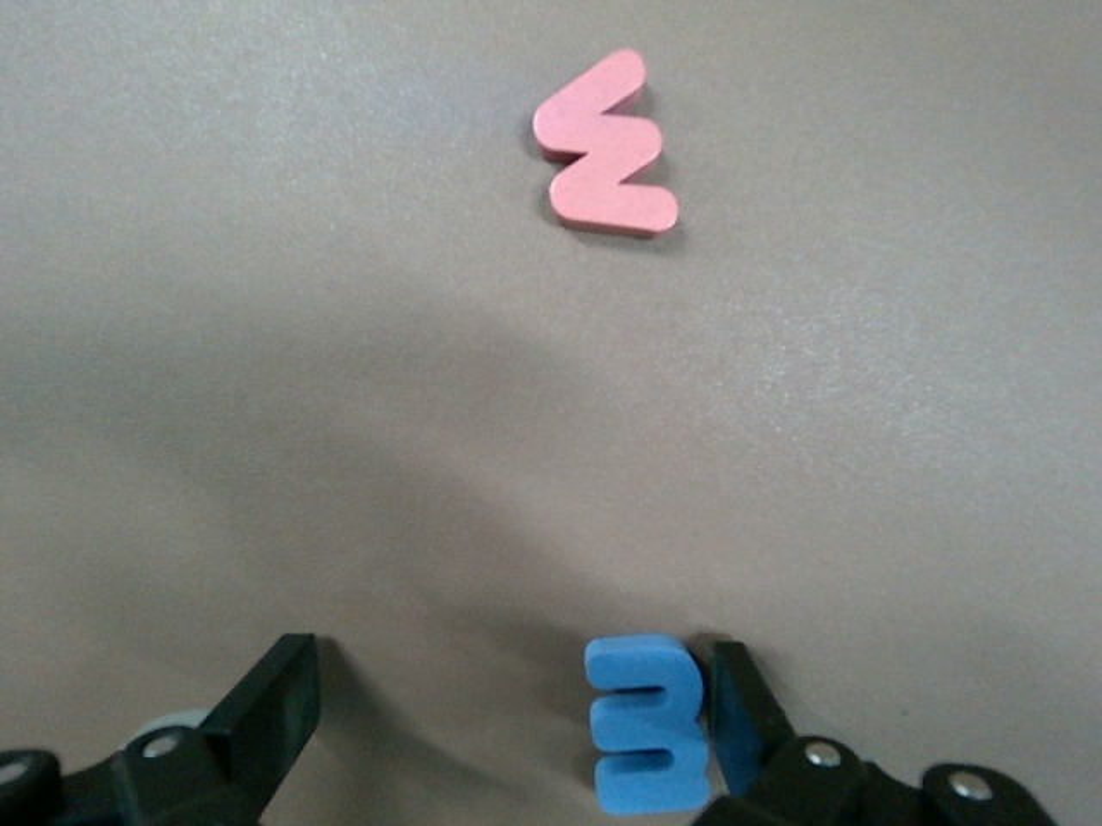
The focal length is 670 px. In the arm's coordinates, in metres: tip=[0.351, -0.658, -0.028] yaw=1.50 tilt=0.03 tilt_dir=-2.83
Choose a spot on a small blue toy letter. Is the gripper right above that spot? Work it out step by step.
Small blue toy letter: at (644, 723)
Spot straight below the gripper: (514, 672)
Error right in the picture ≈ 0.029 m
Error up in the picture ≈ 0.002 m
Picture right, in the arm's axes = (cos(yaw), sin(yaw)) = (cos(1.50), sin(1.50)) = (0.071, 0.997)
Picture up, in the arm's axes = (-sin(yaw), cos(yaw)) = (-0.997, 0.071)
Move = error right · picture right + error up · picture up = 0.029 · (0.071, 0.997) + 0.002 · (-0.997, 0.071) = (0.000, 0.029) m
Goal = tip + move = (0.351, -0.658) + (0.000, 0.029) = (0.351, -0.629) m
Length of the move = √(0.000² + 0.029²) = 0.029 m
Lined up (within 0.02 m)? 0.029 ≥ 0.02, so no
